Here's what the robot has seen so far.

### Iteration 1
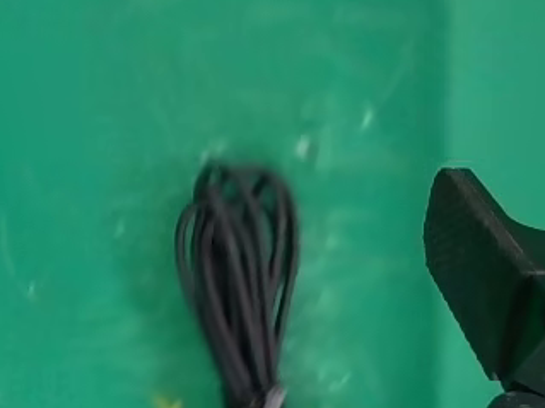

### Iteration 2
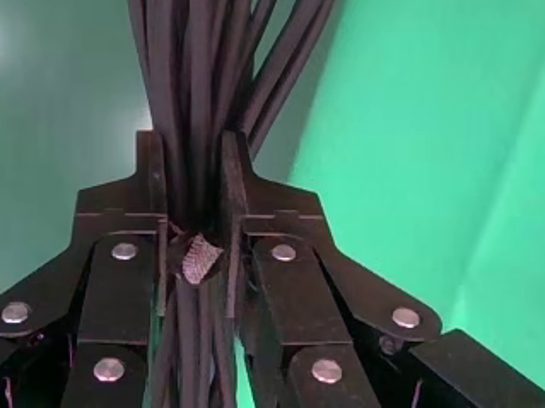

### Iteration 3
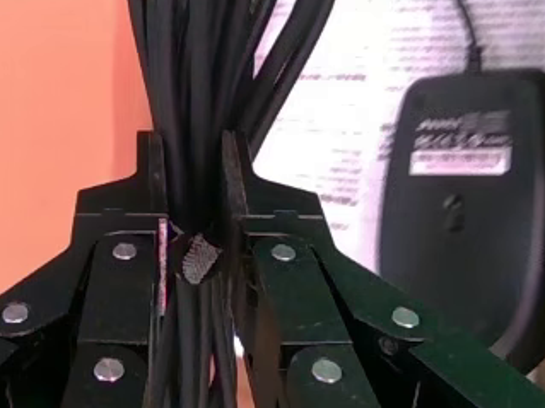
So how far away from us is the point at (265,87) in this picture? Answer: Roughly 6.4 inches
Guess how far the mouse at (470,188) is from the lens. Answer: Roughly 9.5 inches
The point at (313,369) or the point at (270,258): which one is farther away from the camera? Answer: The point at (270,258)
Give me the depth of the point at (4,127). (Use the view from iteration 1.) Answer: Roughly 11.8 inches
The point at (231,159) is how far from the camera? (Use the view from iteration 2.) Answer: Roughly 6.1 inches
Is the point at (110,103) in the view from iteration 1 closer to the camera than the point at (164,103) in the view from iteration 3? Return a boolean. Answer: False
